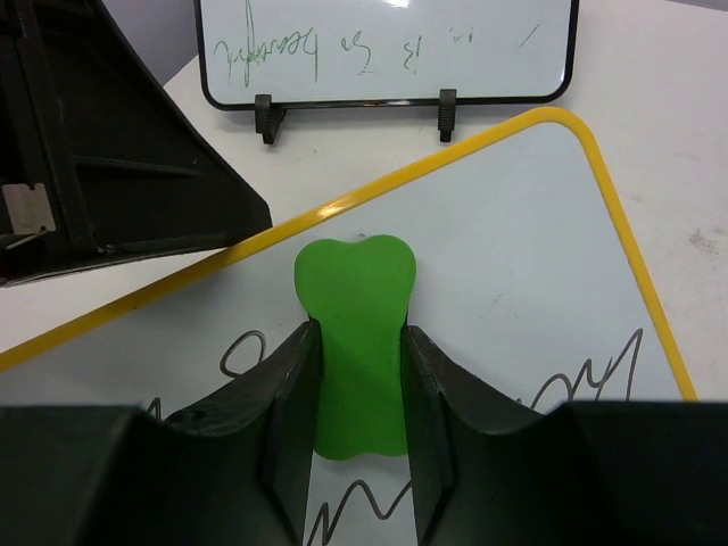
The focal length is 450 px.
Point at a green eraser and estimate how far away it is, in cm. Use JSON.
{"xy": [355, 287], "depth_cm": 14.1}
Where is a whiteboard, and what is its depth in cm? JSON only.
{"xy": [314, 51], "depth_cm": 35.8}
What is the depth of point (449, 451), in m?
0.061
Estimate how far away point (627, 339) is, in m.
0.172
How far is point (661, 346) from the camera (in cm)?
17.6
